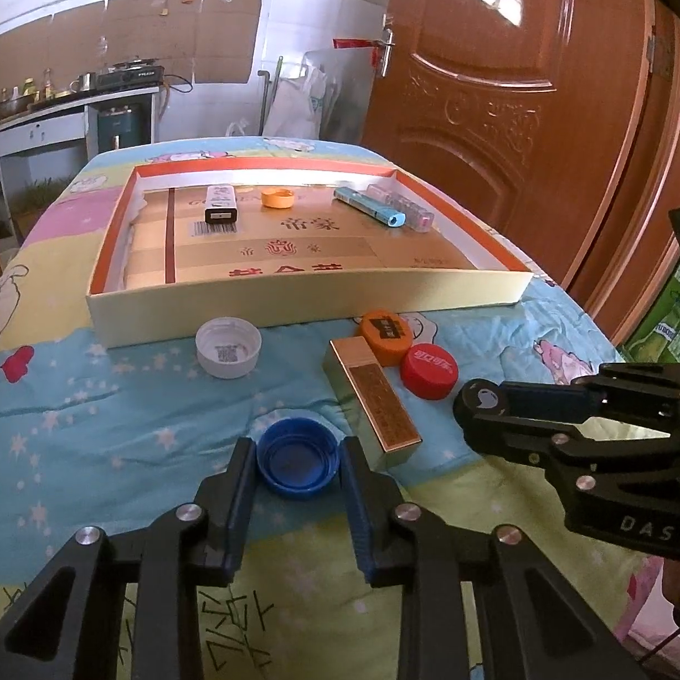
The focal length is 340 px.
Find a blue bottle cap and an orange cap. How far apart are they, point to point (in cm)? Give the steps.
Blue bottle cap: pixel (298, 460), depth ≈ 12.5 cm
Orange cap: pixel (387, 333), depth ≈ 16.9 cm
Offset in the image plane ≈ 6.9 cm
Depth offset = 16.9 − 12.5 = 4.4 cm
Straight-line distance = √(offset in the image plane² + depth offset²) = √(6.9² + 4.4²) = 8.2 cm
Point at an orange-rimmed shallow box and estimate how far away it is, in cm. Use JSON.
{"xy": [169, 271], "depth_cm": 19.9}
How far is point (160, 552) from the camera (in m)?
0.063
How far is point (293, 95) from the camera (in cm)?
116.6
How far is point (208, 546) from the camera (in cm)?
7.2
